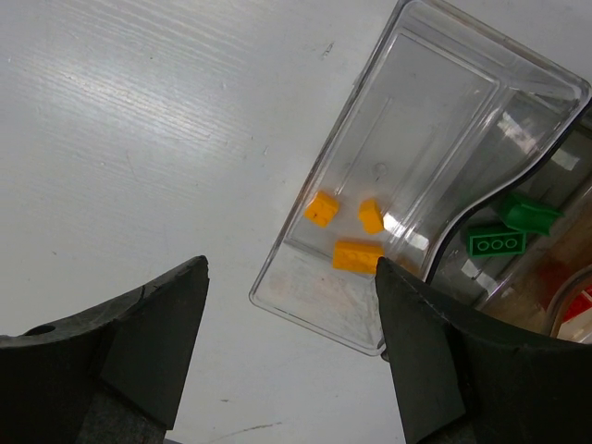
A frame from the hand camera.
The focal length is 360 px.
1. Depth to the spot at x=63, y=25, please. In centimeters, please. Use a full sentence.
In this image, the depth of the spot at x=63, y=25 is roughly 20.1 cm.
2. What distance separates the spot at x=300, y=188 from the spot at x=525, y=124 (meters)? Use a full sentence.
In the real scene, the spot at x=300, y=188 and the spot at x=525, y=124 are separated by 0.133 m, point to point.
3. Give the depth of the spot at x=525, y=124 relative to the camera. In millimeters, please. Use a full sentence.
The depth of the spot at x=525, y=124 is 200 mm.
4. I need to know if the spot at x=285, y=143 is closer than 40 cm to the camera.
Yes.
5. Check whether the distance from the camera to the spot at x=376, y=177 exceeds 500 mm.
No.
